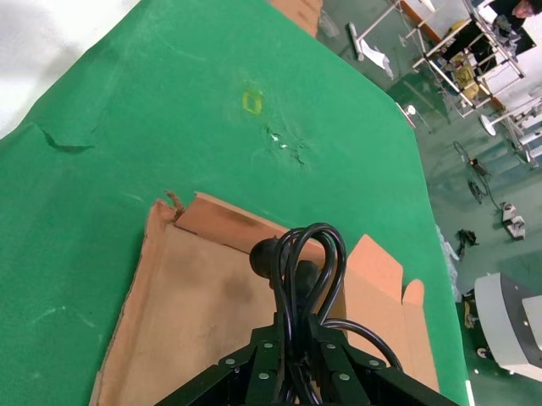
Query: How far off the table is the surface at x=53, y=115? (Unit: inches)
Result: Its height is 1.0 inches.
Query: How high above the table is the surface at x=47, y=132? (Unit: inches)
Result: It's 0.9 inches up.
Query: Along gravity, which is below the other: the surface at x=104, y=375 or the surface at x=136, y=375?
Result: It's the surface at x=136, y=375.
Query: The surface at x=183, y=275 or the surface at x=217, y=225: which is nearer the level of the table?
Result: It's the surface at x=183, y=275.
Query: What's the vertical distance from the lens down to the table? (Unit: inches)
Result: It's 11.4 inches up.
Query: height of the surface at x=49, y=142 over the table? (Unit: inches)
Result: Its height is 0.8 inches.
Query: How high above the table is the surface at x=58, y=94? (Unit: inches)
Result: It's 0.8 inches up.
